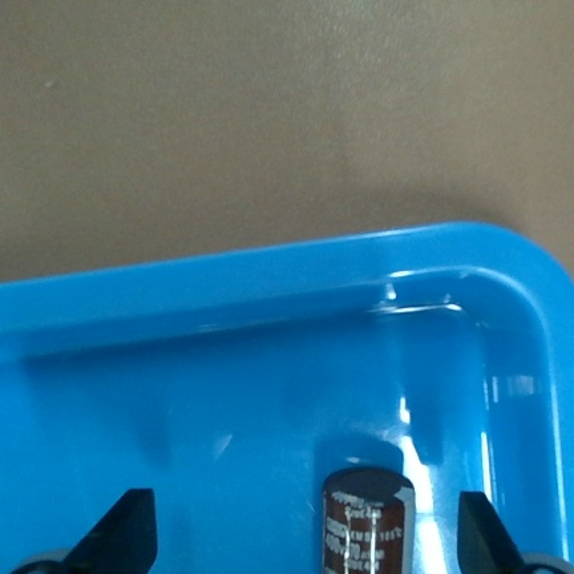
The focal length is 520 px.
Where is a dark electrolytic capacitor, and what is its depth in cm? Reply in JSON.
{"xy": [368, 501], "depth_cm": 15.1}
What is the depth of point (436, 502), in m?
0.177
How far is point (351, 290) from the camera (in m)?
0.142
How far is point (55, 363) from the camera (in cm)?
17.1
